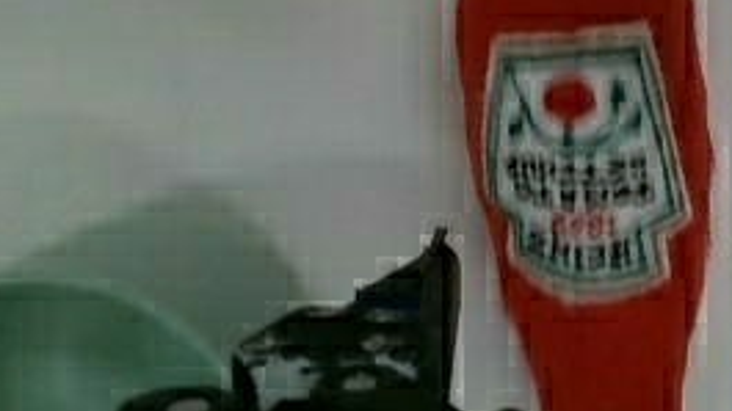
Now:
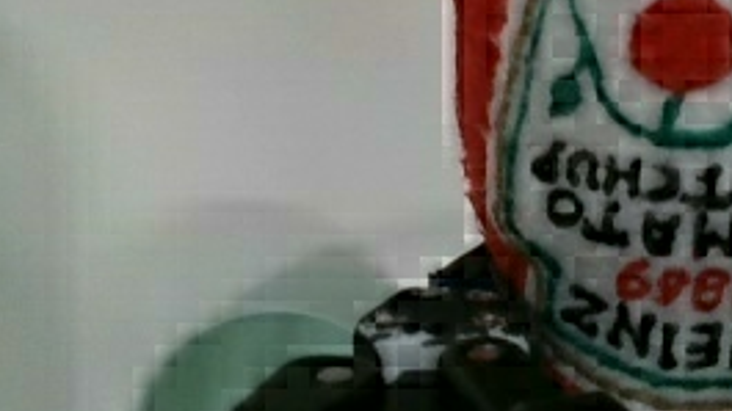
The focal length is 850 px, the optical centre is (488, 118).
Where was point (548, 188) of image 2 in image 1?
moved
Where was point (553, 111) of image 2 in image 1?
moved
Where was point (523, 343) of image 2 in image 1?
on the gripper
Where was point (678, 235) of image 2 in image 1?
moved
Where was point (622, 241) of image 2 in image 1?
moved
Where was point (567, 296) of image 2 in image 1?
moved
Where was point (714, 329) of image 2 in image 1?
moved
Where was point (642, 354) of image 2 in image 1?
moved
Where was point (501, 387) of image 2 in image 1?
on the gripper
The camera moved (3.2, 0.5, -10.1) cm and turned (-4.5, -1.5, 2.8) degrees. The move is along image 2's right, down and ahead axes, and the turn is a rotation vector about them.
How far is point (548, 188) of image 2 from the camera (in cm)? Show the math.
In image 1: it moved, so can't triangulate
Estimated depth ≈ 12.0 cm
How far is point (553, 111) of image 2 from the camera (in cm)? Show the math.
In image 1: it moved, so can't triangulate
Estimated depth ≈ 11.7 cm
